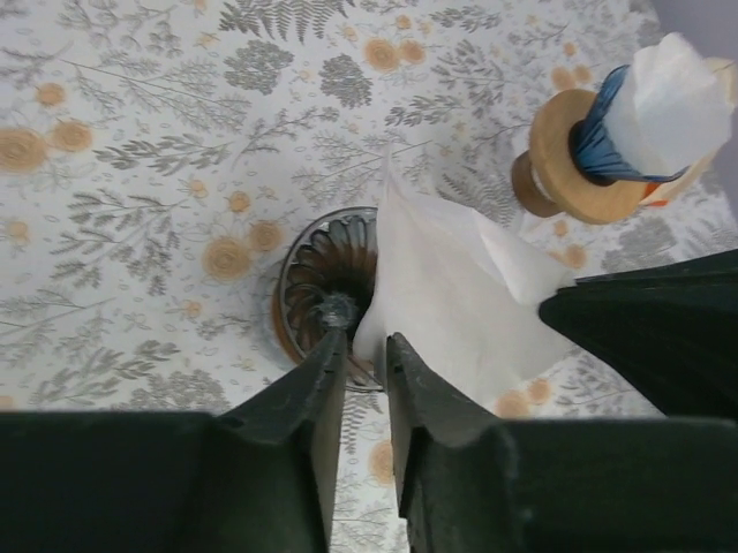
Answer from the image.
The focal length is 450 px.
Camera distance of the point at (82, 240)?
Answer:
0.360 m, roughly.
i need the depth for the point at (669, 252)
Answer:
Somewhere near 0.607 m.
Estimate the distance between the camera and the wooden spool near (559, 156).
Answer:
Roughly 0.364 m.
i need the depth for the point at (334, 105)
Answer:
Depth: 0.465 m.
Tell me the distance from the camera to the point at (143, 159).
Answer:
About 0.388 m from the camera.
